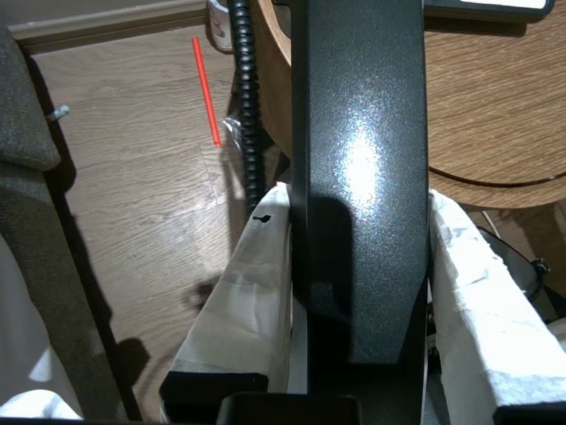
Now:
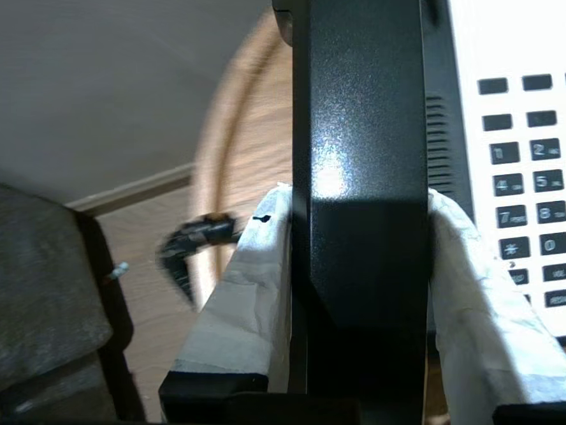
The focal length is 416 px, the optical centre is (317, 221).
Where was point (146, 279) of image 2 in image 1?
[88, 124]
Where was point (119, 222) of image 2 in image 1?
[58, 64]
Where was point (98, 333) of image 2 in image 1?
[49, 150]
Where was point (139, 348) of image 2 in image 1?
[80, 191]
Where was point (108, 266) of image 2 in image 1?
[49, 106]
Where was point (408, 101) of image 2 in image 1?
moved
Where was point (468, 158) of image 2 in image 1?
out of view
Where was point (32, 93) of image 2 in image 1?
out of view
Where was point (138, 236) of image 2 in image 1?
[80, 80]
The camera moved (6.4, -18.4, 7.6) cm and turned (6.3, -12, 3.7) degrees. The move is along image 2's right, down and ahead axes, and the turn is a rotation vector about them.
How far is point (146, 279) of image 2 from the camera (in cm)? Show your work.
In image 1: (88, 124)
Lens distortion: small
Without the rotation = (88, 124) rotated by (-6.3, 12, -3.7) degrees = (190, 188)
Disparity in y = 188 - 279 = -91 px
Pixels from centre = 188 - 221 = -33 px
Depth = (focal length × move down - pixels from centre × move ahead) / disparity = (416 × (-18.4) - (-33) × 7.6) / (-91) = (-7654.4 - (-250.8)) / (-91) = -7403.6 / (-91) = 81.4 cm
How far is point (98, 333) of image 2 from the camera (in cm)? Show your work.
In image 1: (49, 150)
Lens distortion: small
Without the rotation = (49, 150) rotated by (-6.3, 12, -3.7) degrees = (159, 214)
Disparity in y = 214 - 333 = -119 px
Pixels from centre = 214 - 221 = -7 px
Depth = (focal length × move down - pixels from centre × move ahead) / disparity = (416 × (-18.4) - (-7) × 7.6) / (-119) = (-7654.4 - (-53.2)) / (-119) = -7601.2 / (-119) = 63.9 cm
